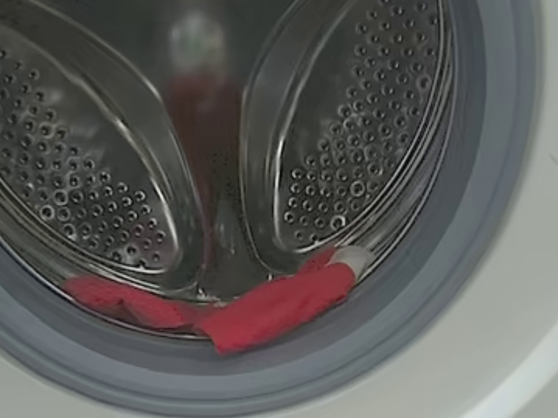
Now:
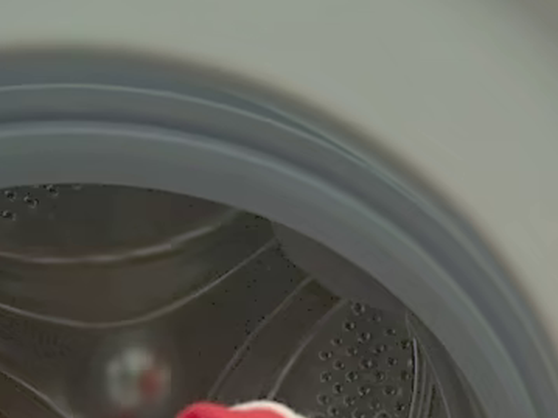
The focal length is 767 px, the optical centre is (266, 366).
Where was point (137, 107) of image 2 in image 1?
out of view
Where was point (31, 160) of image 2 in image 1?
out of view
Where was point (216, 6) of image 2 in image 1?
out of view
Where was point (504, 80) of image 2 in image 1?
out of view
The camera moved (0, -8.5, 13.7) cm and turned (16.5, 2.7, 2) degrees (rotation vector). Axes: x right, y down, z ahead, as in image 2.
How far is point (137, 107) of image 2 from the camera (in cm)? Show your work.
Match in image 1: out of view, so can't triangulate
Depth by eye ≈ 19.7 cm
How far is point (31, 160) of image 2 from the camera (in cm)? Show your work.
Match in image 1: out of view, so can't triangulate
Depth by eye ≈ 20.0 cm
